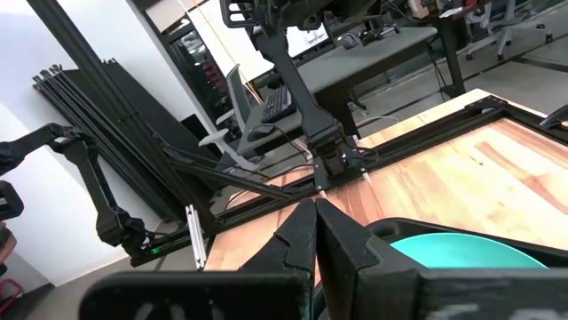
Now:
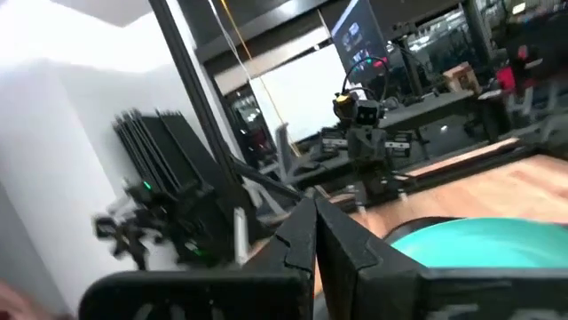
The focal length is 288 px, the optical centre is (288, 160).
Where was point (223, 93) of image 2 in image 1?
[160, 29]
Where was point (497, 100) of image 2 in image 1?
[458, 16]
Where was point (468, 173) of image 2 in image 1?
[432, 142]
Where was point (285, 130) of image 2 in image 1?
[237, 72]
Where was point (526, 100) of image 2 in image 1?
[485, 15]
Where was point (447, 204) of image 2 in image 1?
[413, 187]
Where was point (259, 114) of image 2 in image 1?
[206, 50]
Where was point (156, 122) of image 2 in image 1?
[86, 75]
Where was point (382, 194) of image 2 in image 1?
[342, 174]
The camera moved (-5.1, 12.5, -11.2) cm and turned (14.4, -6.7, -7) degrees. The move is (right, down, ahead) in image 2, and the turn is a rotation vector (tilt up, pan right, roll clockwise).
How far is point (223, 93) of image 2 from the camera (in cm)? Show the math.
Same point in image 1: (160, 29)
Lens distortion: small
Corrected for the turn = (160, 29) rotated by (-14.4, 6.7, 7) degrees = (217, 101)
Shift in y = 101 − 93 = 8 px, too small to triangulate
Depth ≈ 372.1 cm
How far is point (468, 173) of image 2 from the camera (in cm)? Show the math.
Same point in image 1: (432, 142)
Lens distortion: small
Corrected for the turn = (432, 142) rotated by (-14.4, 6.7, 7) degrees = (478, 238)
Shift in y = 238 − 173 = 65 px
Pixels from centre = 238 − 160 = 78 px
Depth = (focal length × move down − pixels from centre × move ahead) ÷ shift = (288 × 12.5 − 78 × (-11.2)) ÷ 65 = (3600 − (-873.6)) ÷ 65 = 4473.6 ÷ 65 = 68.8 cm
